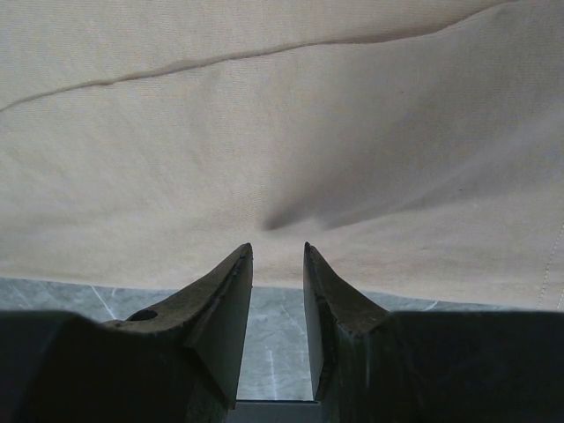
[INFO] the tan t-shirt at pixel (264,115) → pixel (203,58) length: 3.0 cm.
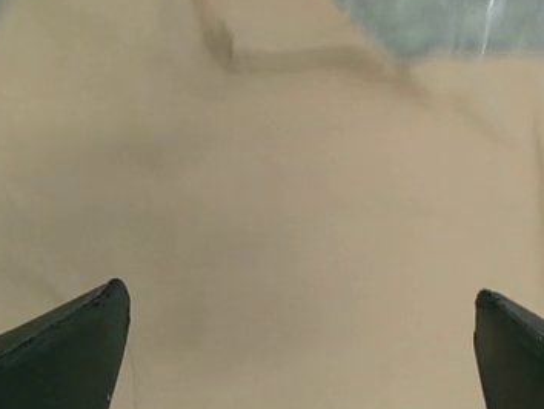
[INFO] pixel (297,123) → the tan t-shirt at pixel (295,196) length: 4.3 cm.
